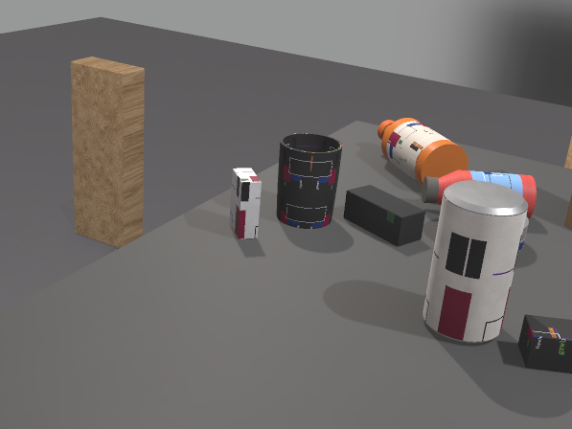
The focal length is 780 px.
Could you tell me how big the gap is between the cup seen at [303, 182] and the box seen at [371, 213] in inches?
0.5
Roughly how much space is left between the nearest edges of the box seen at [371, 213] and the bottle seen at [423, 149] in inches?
3.6
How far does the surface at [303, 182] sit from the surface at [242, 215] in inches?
2.9
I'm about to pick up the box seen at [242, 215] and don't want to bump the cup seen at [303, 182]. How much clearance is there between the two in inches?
1.3
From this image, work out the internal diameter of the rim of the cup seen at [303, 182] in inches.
2.4
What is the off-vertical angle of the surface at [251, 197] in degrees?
0
